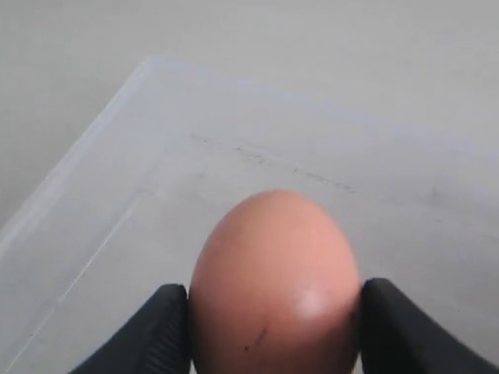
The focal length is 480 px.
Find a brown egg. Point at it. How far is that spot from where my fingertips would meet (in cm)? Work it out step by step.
Where the fingertips would meet: pixel (274, 319), depth ≈ 12.0 cm
Brown egg: pixel (276, 285), depth ≈ 10.2 cm
Ahead = object depth - fingertip depth = 10.2 - 12.0 = -1.8 cm
Right of the fingertips ≈ 0.0 cm
Down from the fingertips ≈ -1.2 cm
Straight-line distance = √(ahead² + right² + down²) = √((-1.8)² + 0.0² + (-1.2)²) = 2.2 cm
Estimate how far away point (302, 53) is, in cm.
33.4
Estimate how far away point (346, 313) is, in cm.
10.6
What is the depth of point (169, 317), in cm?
10.0
